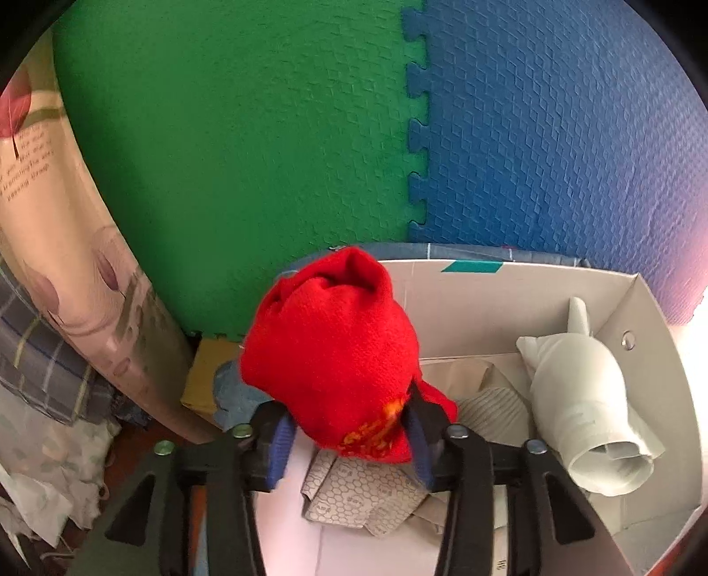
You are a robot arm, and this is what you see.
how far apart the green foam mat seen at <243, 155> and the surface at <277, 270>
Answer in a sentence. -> The vector from the green foam mat seen at <243, 155> to the surface at <277, 270> has a length of 20.6 centimetres.
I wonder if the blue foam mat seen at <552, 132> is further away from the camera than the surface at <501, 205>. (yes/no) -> No
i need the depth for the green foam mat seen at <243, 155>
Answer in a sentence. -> The z-distance from the camera to the green foam mat seen at <243, 155> is 30.9 centimetres.
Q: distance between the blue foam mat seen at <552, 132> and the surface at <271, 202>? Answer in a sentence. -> The real-world distance between the blue foam mat seen at <552, 132> and the surface at <271, 202> is approximately 40.5 centimetres.
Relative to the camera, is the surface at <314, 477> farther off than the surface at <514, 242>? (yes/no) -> No
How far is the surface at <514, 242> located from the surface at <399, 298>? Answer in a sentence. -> The surface at <514, 242> and the surface at <399, 298> are 29.3 centimetres apart.
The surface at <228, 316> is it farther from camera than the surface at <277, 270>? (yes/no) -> Yes
